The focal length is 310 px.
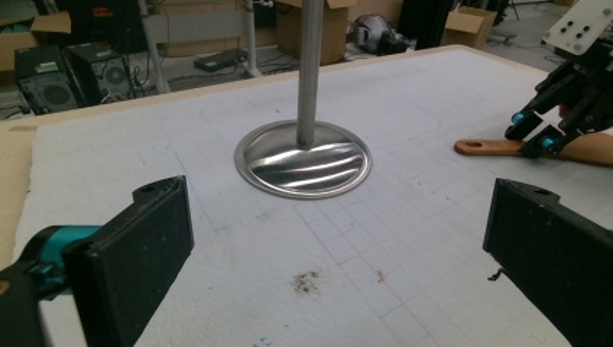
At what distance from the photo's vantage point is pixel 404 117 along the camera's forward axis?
0.433m

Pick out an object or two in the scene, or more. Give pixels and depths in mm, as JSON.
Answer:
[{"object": "small dark stain", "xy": [307, 282], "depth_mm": 227}]

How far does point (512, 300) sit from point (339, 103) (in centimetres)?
32.2

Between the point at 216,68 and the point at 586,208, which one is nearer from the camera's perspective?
the point at 586,208

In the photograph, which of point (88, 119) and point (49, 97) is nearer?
point (88, 119)

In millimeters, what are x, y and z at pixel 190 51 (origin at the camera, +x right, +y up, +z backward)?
(-889, 931, -2381)

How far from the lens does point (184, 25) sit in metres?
1.794

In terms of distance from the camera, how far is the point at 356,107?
17.72 inches

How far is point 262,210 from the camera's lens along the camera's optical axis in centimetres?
28.2

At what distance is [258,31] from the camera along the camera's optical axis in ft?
8.228

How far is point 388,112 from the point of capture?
0.444m

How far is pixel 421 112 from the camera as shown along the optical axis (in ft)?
1.470

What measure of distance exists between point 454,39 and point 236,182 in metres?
2.712

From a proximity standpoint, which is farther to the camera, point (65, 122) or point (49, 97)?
point (49, 97)

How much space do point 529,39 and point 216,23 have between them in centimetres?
319.3

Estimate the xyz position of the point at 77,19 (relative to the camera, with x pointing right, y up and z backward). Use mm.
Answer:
(-1596, 1071, -2164)

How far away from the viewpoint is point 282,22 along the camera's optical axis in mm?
2450

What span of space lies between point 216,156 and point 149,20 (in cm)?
173.3
